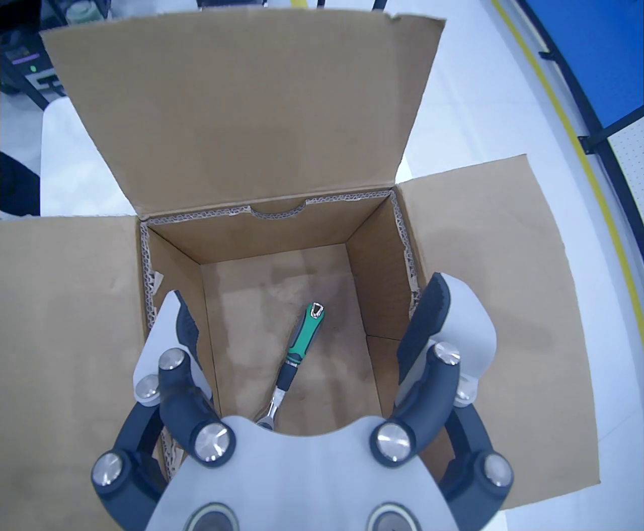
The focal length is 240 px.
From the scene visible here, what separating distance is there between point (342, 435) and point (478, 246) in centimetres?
21.8

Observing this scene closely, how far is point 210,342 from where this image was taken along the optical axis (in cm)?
32.5

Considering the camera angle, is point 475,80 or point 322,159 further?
point 475,80

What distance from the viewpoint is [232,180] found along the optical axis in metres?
0.193

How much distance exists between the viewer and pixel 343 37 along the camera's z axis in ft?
0.442

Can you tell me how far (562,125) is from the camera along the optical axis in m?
1.507

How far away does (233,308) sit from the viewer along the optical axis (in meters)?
0.341

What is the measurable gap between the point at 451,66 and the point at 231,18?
6.573 feet

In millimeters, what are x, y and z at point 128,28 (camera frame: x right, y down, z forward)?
(-92, -122, 112)

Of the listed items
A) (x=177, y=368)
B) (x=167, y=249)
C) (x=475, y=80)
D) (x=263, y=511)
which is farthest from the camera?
(x=475, y=80)

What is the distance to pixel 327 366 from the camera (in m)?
0.342

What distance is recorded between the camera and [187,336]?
0.097 metres

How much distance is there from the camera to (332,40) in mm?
134

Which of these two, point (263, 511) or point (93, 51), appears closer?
point (263, 511)

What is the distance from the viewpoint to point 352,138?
0.183 meters

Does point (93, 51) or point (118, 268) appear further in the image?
point (118, 268)

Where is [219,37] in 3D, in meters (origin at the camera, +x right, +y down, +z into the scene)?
(-0.048, -0.124, 0.124)

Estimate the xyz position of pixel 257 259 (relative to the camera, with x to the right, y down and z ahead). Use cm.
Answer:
(-7.7, -0.8, 35.9)

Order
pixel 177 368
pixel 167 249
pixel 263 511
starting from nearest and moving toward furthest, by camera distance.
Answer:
pixel 263 511 < pixel 177 368 < pixel 167 249

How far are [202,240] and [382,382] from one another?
0.287m

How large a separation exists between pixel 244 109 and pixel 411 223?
16.4 cm

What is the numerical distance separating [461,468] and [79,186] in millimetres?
508

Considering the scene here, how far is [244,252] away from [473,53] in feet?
7.298
